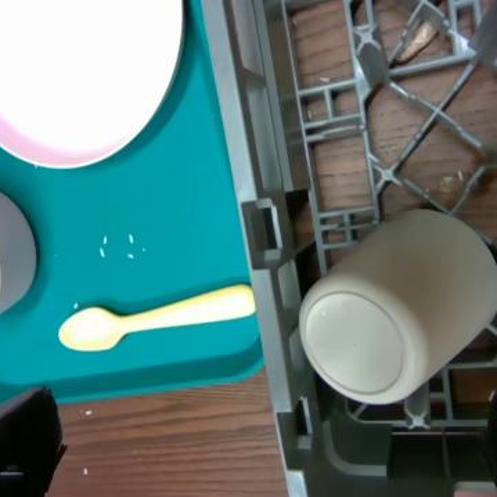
(1) If horizontal pixel positions are counted from the image's left edge, is the white cup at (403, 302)'s value larger or smaller than the gripper's?
Solution: larger
(2) Should the gripper head left in the camera's view if it wants to get sideways closer to the white cup?
Solution: no
